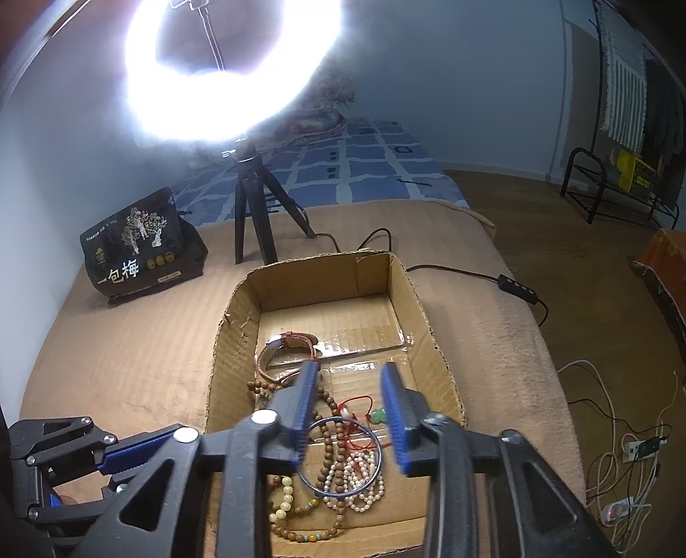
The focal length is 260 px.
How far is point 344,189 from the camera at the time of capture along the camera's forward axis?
559mm

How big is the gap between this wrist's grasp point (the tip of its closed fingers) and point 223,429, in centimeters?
12.7

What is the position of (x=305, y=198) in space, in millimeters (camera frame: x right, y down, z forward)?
(-88, -221, 552)

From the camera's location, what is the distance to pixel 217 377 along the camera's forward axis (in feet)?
0.638

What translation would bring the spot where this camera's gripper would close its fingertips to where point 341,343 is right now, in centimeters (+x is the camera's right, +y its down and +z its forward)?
(-0.5, 1.0, 13.9)

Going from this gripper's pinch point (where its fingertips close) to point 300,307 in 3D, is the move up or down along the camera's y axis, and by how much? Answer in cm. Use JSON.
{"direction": "up", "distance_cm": 2.6}

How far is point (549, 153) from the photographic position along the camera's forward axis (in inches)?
47.28

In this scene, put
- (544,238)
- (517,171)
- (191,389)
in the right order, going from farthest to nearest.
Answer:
(517,171) → (544,238) → (191,389)

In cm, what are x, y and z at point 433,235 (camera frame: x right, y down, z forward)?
(14.0, -10.0, 39.7)

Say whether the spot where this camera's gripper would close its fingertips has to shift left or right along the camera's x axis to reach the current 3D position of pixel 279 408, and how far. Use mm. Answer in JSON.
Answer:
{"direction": "left", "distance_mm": 25}

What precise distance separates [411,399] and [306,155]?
89.1 cm

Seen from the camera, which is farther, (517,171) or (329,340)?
(517,171)

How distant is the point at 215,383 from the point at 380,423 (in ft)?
0.471

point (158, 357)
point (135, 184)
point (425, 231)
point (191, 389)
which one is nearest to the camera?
point (191, 389)

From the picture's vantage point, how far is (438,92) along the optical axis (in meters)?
1.091

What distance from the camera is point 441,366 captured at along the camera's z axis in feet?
0.602

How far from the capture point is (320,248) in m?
0.396

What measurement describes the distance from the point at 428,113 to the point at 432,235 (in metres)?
1.311

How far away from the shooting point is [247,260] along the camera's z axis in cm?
39.7

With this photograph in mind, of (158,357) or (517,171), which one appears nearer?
(158,357)

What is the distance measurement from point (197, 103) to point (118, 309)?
1.248ft

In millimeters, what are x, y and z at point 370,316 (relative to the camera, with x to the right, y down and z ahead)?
(28, 20, 288)

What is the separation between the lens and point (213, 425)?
0.166 meters

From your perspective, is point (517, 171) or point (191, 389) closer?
point (191, 389)

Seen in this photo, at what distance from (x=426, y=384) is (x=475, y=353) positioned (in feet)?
0.269

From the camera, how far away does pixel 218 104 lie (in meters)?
0.200

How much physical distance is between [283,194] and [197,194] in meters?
0.548
